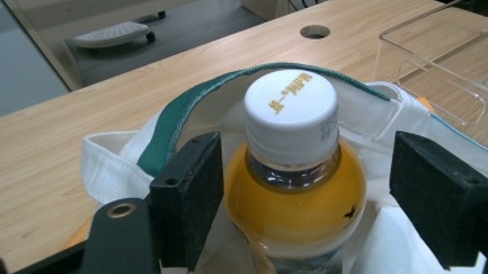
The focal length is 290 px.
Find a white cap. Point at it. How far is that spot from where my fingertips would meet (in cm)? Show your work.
Where the fingertips would meet: pixel (302, 154), depth ~ 11.4 cm
White cap: pixel (290, 105), depth ~ 8.5 cm
Forward = object depth - fingertip depth = 8.5 - 11.4 = -2.9 cm
Right of the fingertips ~ -0.6 cm
Down from the fingertips ~ -1.6 cm
Straight-line distance = sqrt(forward**2 + right**2 + down**2) = sqrt((-2.9)**2 + (-0.6)**2 + (-1.6)**2) = 3.4 cm
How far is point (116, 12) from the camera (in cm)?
122.1
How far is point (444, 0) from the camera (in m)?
1.359
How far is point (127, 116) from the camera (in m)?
0.348
